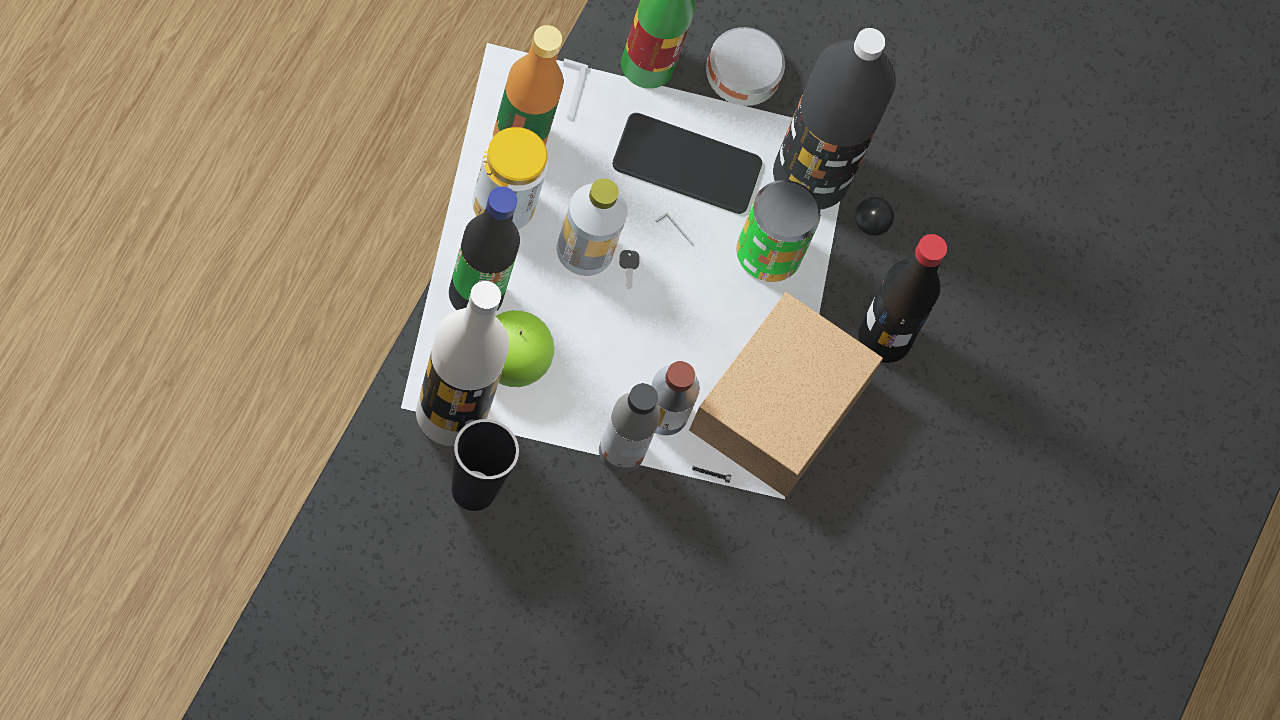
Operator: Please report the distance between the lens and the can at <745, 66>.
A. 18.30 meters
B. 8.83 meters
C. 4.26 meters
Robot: C. 4.26 meters
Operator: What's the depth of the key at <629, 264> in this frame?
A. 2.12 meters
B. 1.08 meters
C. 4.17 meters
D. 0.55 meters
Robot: C. 4.17 meters
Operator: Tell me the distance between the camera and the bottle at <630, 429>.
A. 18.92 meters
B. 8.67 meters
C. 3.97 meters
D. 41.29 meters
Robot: C. 3.97 meters
